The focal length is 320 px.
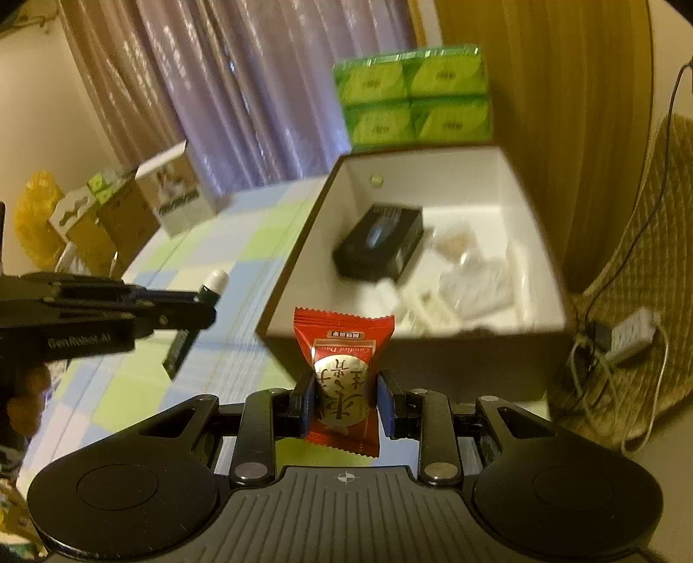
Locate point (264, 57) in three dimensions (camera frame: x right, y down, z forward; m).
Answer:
(-0.362, -1.091, 1.130)

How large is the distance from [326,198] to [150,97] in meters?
1.602

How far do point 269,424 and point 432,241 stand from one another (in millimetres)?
418

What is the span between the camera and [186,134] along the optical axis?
56.33 inches

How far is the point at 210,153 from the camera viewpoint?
4.968 ft

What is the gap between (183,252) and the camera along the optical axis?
64.2 centimetres

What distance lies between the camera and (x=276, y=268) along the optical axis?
0.513 meters

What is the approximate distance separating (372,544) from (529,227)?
345 mm

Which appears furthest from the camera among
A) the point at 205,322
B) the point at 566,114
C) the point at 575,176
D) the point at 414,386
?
the point at 575,176

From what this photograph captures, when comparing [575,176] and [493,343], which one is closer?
[493,343]

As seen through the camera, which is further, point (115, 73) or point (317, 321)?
point (115, 73)

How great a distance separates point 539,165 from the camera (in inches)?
22.83

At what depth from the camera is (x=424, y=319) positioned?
339mm

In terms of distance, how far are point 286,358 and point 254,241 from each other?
1.220 ft

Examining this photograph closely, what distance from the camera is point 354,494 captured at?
5.2 centimetres

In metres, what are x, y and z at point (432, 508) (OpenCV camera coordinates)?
(0.015, 0.036, 0.046)

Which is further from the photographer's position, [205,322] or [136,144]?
[136,144]

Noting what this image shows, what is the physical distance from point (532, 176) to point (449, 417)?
2.383ft

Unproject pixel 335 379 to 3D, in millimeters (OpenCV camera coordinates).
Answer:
(-4, 34, 135)

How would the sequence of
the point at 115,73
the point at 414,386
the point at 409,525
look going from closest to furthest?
the point at 409,525, the point at 414,386, the point at 115,73

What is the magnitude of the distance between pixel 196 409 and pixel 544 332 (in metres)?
0.205

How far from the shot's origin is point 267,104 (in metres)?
1.313

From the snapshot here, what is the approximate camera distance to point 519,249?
0.324m
